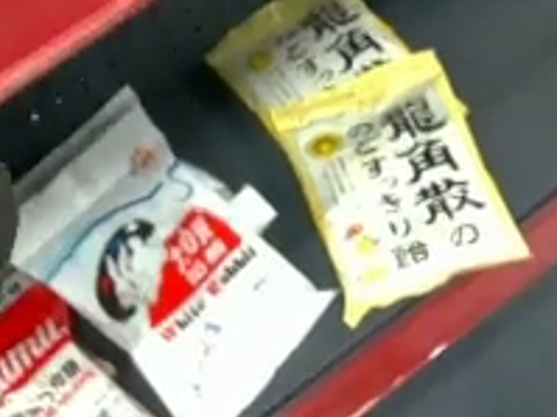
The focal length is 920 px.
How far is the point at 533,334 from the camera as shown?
0.997 meters

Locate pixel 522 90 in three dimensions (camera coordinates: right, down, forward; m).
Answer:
(0.187, -0.089, 0.700)

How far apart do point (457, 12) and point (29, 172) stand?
36.7 centimetres

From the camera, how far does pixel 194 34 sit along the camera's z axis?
0.749 meters

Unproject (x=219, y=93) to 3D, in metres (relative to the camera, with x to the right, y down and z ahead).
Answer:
(-0.047, -0.091, 0.750)

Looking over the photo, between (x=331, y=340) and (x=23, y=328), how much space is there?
0.208 m

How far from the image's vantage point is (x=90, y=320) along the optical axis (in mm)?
638

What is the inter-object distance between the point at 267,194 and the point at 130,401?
0.603 ft

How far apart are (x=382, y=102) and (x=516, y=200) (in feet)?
0.407

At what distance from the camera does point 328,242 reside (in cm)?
63.9

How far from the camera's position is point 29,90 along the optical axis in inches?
27.43

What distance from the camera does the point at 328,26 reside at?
29.09 inches

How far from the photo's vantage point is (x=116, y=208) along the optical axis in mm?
653

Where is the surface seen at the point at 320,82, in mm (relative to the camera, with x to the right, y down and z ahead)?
(33, -96, 712)

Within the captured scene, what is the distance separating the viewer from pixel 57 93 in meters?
0.712

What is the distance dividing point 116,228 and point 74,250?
33mm

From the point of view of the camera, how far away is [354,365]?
611 mm
